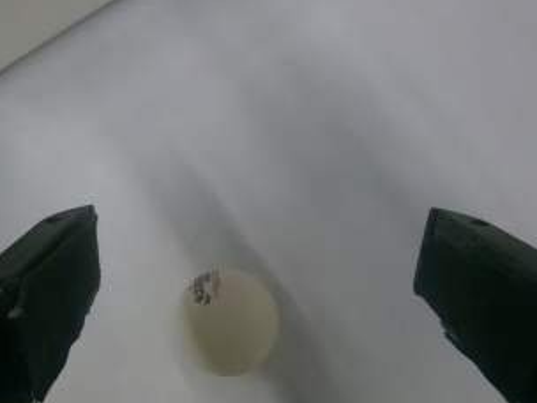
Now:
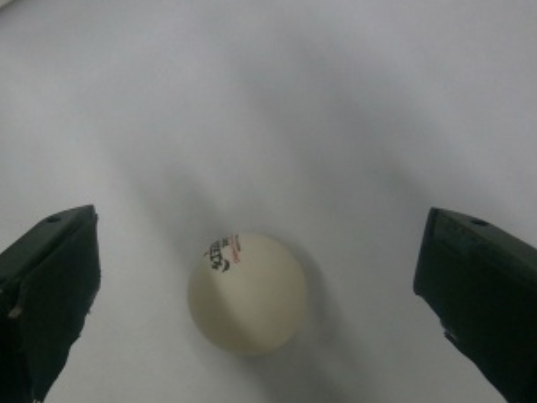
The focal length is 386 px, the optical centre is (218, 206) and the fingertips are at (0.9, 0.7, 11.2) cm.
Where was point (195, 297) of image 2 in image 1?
[180, 324]
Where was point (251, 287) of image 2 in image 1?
[229, 318]
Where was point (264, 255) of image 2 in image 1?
[239, 289]
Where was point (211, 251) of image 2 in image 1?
[194, 286]
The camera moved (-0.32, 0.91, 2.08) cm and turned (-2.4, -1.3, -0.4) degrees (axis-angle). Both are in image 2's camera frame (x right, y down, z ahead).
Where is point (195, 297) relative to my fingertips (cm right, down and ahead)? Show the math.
Match in image 1: (180, 324)
Lens distortion: small
Without the rotation = (180, 324) rotated by (2.4, 1.3, 0.4) degrees = (188, 306)
Shift in y = 306 − 297 = 9 px, too small to triangulate
Depth by eye ≈ 12.3 cm
Right of the camera = (x − centre x) × depth / focal length = (195 − 218) × 12.3 / 386 = -0.7 cm
Down from the camera = (y − centre y) × depth / focal length = (297 − 206) × 12.3 / 386 = 2.9 cm
Offset = (right, down, depth) − fingertips = (-0.7, 2.9, 12.3) − (0.9, 0.7, 11.2) = (-1.6, 2.2, 1.1) cm
Is that point where the fingertips would close? no
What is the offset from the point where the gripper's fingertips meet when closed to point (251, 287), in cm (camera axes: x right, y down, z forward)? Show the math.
Match in image 1: (229, 318)
Lens distortion: small
Without the rotation = (229, 318) rotated by (2.4, 1.3, 0.4) degrees = (237, 301)
Shift in x = 237 − 251 = -14 px
Pixels from centre = 237 − 218 = 19 px
Depth = (focal length × move right − pixels from centre × move ahead) / shift = (386 × (-0.32) − 19 × 2.08) / (-14) = (-123.52 − 39.52) / (-14) = -163.04 / (-14) = 11.6 cm
Right of the camera = (x − centre x) × depth / focal length = (251 − 218) × 11.6 / 386 = 1.0 cm
Down from the camera = (y − centre y) × depth / focal length = (287 − 206) × 11.6 / 386 = 2.4 cm
Offset = (right, down, depth) − fingertips = (1.0, 2.4, 11.6) − (0.9, 0.7, 11.2) = (0.1, 1.7, 0.4) cm
Is that point where the fingertips would close? no
